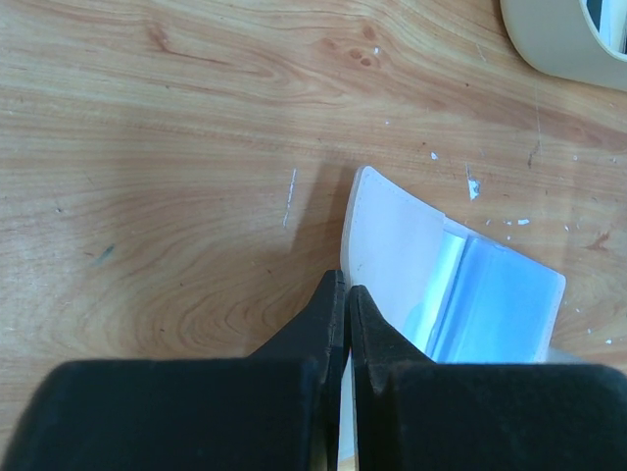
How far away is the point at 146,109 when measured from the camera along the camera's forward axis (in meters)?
0.139

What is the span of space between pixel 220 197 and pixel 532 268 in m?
0.156

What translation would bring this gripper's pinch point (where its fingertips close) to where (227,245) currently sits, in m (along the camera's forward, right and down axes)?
(0.005, -0.044, -0.016)

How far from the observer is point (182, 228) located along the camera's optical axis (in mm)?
147

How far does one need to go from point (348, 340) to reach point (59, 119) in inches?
4.15

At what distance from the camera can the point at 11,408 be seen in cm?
13.3

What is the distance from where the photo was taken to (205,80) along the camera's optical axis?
5.71 inches

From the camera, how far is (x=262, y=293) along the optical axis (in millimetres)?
161

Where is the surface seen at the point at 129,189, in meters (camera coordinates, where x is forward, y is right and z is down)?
(0.140, -0.058, -0.014)

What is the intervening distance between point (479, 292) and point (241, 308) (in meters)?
0.111

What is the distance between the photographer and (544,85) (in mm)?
211

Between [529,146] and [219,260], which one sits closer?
[219,260]

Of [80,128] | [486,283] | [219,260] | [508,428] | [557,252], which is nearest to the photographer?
[508,428]

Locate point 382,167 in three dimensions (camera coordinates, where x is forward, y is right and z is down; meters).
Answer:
(0.177, 0.029, -0.029)

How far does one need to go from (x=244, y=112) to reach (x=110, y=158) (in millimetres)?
46

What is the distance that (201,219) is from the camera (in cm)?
15.0

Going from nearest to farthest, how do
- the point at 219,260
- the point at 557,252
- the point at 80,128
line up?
1. the point at 80,128
2. the point at 219,260
3. the point at 557,252

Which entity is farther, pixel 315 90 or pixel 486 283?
pixel 486 283

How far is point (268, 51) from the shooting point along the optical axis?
0.152 m

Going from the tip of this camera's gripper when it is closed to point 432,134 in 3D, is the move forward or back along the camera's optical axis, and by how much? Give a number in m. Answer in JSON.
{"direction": "forward", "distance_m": 0.037}

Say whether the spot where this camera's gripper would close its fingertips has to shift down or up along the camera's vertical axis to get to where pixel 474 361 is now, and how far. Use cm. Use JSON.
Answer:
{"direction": "down", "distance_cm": 4.1}

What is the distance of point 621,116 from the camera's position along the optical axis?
24.2 cm

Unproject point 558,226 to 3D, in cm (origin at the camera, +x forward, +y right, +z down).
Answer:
(22.9, 14.0, -0.5)

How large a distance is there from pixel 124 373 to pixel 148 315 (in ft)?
0.389

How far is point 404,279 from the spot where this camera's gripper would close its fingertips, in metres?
0.037

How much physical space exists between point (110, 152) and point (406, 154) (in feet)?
0.368

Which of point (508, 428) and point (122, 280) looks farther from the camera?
point (122, 280)
